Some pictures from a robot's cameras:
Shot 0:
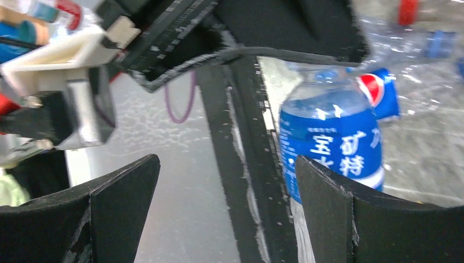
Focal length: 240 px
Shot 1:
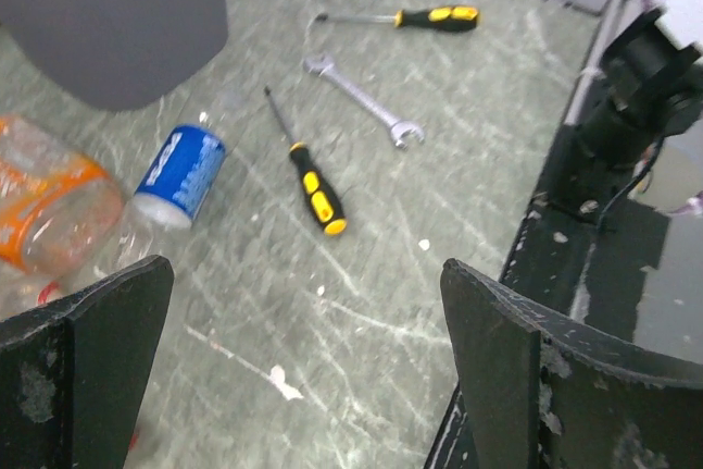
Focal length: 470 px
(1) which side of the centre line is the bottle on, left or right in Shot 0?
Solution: right
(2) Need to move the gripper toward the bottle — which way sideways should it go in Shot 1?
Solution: left
